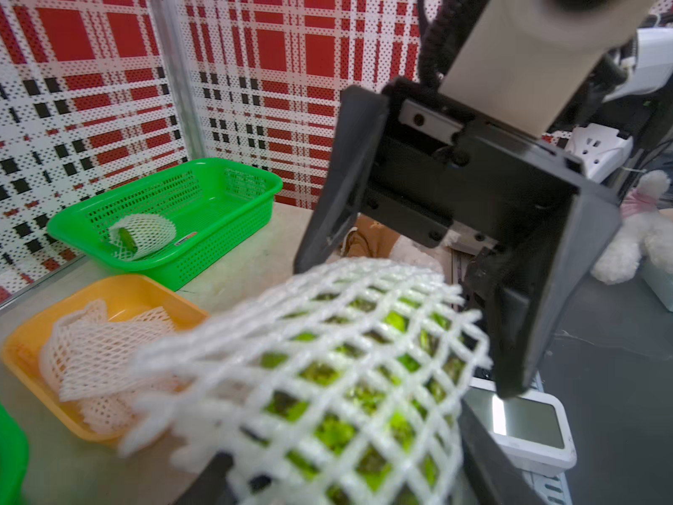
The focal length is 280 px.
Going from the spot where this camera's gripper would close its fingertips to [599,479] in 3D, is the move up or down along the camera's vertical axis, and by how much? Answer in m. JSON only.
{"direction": "down", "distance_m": 0.203}

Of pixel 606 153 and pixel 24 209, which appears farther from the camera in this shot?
pixel 24 209

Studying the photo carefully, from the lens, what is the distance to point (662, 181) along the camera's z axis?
57.1cm

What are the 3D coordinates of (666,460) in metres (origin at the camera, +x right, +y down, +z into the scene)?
(0.417, 0.247, 0.328)

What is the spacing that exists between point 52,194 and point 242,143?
39.8 centimetres

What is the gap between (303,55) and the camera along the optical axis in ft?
2.069

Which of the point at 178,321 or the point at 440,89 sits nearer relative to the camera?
the point at 440,89

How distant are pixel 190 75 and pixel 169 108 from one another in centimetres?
9.4

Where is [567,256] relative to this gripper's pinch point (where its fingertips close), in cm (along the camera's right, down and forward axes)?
(7.8, -4.8, 0.3)

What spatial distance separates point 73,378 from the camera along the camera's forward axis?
32.8cm

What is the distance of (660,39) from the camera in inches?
10.40

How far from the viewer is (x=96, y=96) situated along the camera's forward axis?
0.603 m

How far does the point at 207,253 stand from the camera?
0.556m

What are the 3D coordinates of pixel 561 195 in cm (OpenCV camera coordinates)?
(9.5, -2.2, 11.2)

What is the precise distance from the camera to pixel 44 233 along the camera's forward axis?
1.930ft

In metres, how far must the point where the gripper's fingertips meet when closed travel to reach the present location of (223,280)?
0.513

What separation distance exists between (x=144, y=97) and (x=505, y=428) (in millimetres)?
907

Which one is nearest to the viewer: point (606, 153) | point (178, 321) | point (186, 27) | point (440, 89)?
point (440, 89)

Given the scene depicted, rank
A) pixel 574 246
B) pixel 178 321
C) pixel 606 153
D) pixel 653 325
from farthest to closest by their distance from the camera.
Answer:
pixel 653 325
pixel 178 321
pixel 606 153
pixel 574 246

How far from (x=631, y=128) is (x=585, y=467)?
0.402 meters

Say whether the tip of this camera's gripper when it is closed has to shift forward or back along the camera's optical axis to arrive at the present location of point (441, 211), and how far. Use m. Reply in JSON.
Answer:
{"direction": "forward", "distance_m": 0.055}

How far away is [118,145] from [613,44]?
0.830m

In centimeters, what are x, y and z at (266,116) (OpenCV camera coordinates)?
(-17.3, -32.4, 73.4)

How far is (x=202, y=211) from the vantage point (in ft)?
2.417

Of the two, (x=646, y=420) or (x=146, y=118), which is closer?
(x=646, y=420)

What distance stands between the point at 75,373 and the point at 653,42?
687 mm

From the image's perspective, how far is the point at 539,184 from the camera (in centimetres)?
11.4
